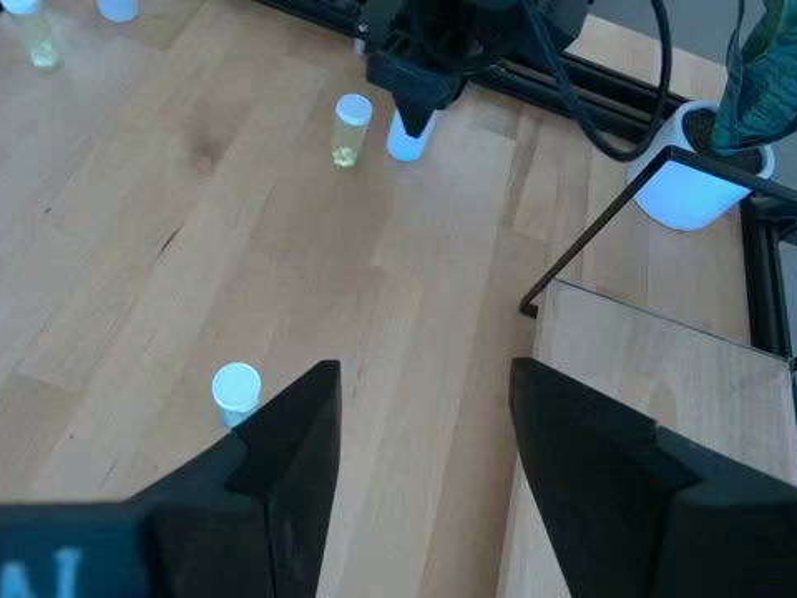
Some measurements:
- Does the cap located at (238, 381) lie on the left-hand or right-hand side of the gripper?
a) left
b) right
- a) left
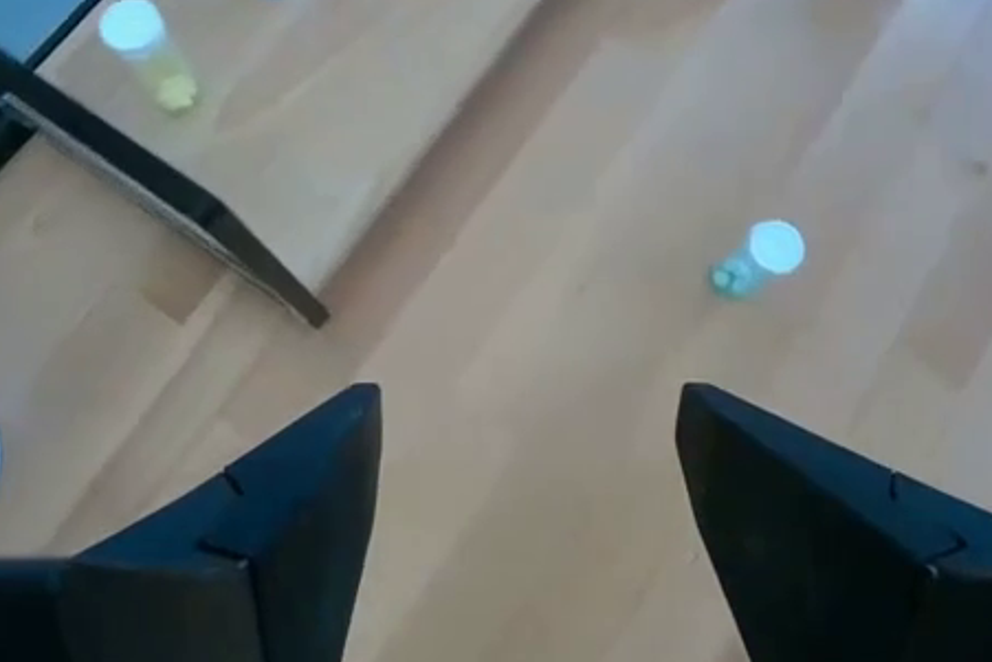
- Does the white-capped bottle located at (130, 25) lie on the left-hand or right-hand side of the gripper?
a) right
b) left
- b) left
